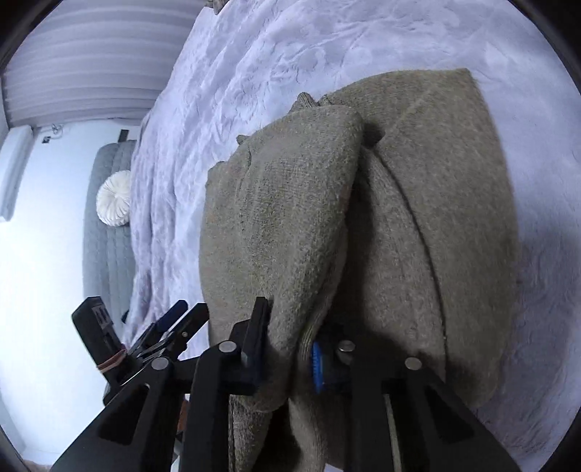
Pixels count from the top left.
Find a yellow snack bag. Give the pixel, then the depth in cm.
No yellow snack bag in this image.
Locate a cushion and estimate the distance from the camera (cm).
<115, 197>, 107.9 centimetres
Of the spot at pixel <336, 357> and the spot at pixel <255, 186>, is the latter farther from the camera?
Yep.
